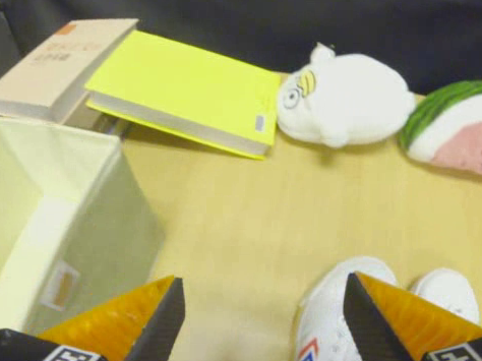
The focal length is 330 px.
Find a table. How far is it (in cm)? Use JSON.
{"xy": [255, 222], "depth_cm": 37.1}
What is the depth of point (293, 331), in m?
0.27
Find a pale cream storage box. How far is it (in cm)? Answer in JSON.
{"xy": [11, 237], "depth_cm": 30.6}
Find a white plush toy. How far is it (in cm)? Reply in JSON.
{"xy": [342, 100], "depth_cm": 40.4}
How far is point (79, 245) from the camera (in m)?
0.20
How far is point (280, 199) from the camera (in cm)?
39.6
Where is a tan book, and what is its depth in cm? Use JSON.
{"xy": [57, 69], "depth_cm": 41.4}
